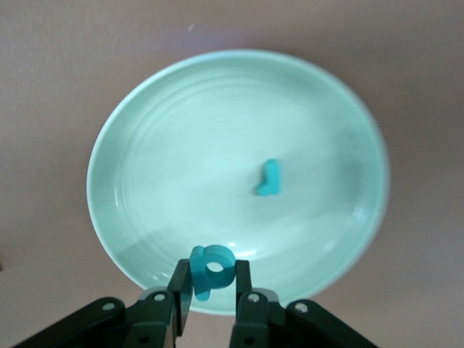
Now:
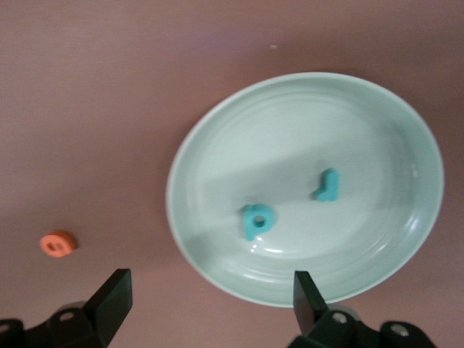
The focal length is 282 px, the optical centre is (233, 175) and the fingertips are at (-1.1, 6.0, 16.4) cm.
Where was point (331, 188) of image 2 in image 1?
[273, 181]
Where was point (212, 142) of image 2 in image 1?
[134, 138]
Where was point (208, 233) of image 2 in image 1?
[143, 239]
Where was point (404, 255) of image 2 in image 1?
[349, 252]
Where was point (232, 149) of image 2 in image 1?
[159, 144]
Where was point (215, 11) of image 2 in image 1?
out of view
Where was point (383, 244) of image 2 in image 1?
[330, 241]
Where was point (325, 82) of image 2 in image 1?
[253, 62]
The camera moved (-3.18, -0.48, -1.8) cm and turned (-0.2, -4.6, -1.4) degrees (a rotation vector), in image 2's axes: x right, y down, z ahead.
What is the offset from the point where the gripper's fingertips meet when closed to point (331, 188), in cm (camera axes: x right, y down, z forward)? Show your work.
Same point in image 1: (273, 181)
Lens distortion: small
With the camera's turn undone = (273, 181) rotated by (0.2, 4.6, 1.4) degrees = (296, 181)
Shift in x = 296 − 331 = -35 px
Pixels from centre = 296 − 233 = 63 px
Depth = (focal length × move right − pixels from centre × move ahead) ÷ shift = (282 × (-3.18) − 63 × (-1.8)) ÷ (-35) = (-896.76 − (-113.4)) ÷ (-35) = -783.36 ÷ (-35) = 22.4 cm
Right of the camera = (x − centre x) × depth ÷ focal length = (331 − 233) × 22.4 ÷ 282 = 7.8 cm
Down from the camera = (y − centre y) × depth ÷ focal length = (188 − 175) × 22.4 ÷ 282 = 1.0 cm
From the fingertips = (right, down, depth) − fingertips = (7.8, 1.0, 22.4) − (-1.1, 6.0, 16.4) = (8.9, -5.0, 6.0) cm
Is that point where the fingertips would close? no
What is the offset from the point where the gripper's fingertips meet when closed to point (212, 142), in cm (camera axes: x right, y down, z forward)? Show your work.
Same point in image 1: (134, 138)
Lens distortion: small
With the camera's turn undone = (134, 138) rotated by (0.2, 4.6, 1.4) degrees = (160, 136)
Shift in x = 160 − 212 = -52 px
Pixels from centre = 160 − 233 = -73 px
Depth = (focal length × move right − pixels from centre × move ahead) ÷ shift = (282 × (-3.18) − (-73) × (-1.8)) ÷ (-52) = (-896.76 − 131.4) ÷ (-52) = -1028.16 ÷ (-52) = 19.8 cm
Right of the camera = (x − centre x) × depth ÷ focal length = (212 − 233) × 19.8 ÷ 282 = -1.5 cm
Down from the camera = (y − centre y) × depth ÷ focal length = (142 − 175) × 19.8 ÷ 282 = -2.3 cm
From the fingertips = (right, down, depth) − fingertips = (-1.5, -2.3, 19.8) − (-1.1, 6.0, 16.4) = (-0.4, -8.3, 3.4) cm
Is that point where the fingertips would close? no
